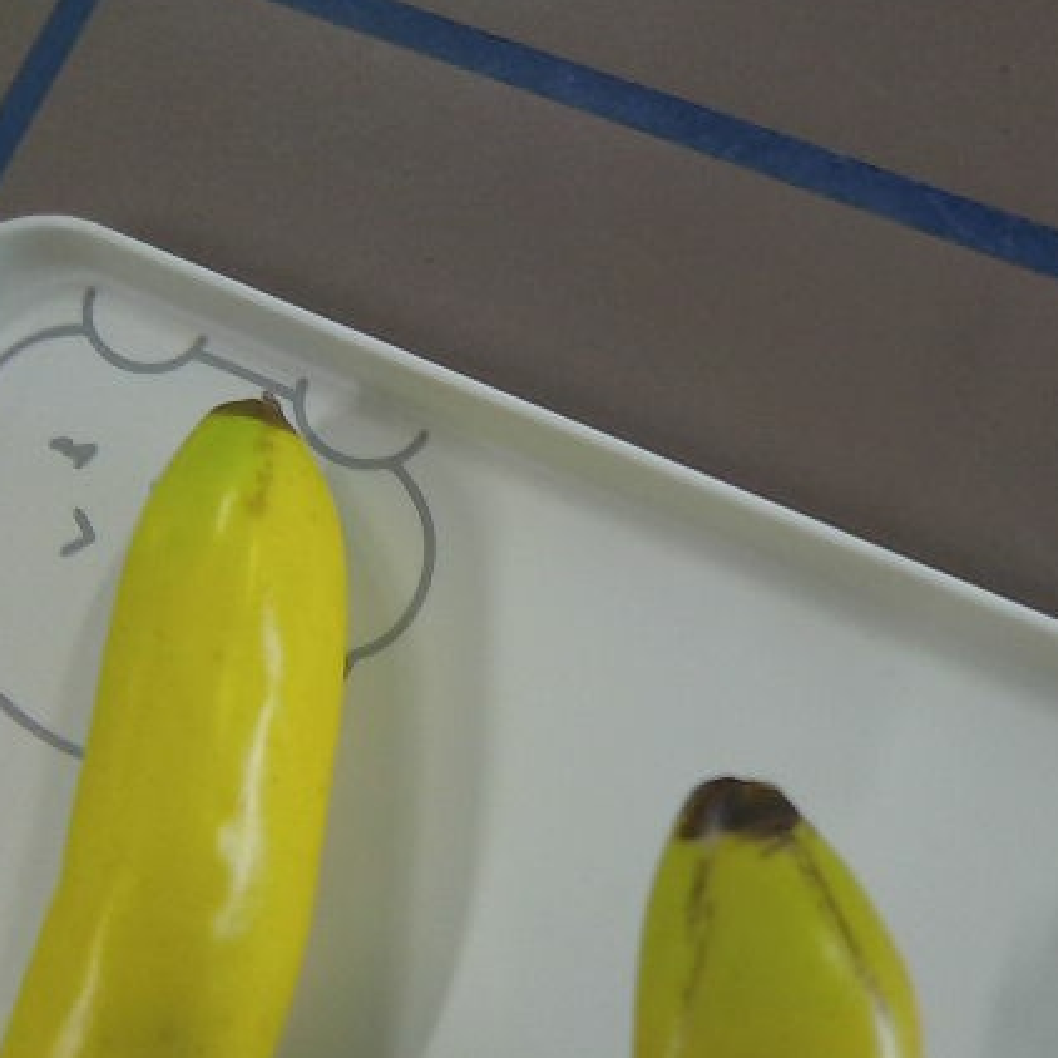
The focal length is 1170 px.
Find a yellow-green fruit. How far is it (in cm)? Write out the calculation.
Location: (156, 991)
Endpoints: (83, 764), (323, 838)
Size in pixels = √((323 − 83)² + (838 − 764)²) = 251 px
Physical size ≈ 4.1 cm
Distance from the camera = focal length × physical size ÷ size in pixels = 1170 × 4.1 ÷ 251 = 19.1 cm
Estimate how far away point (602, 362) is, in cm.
23.7
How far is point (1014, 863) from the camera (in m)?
0.206
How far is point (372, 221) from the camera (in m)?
0.250
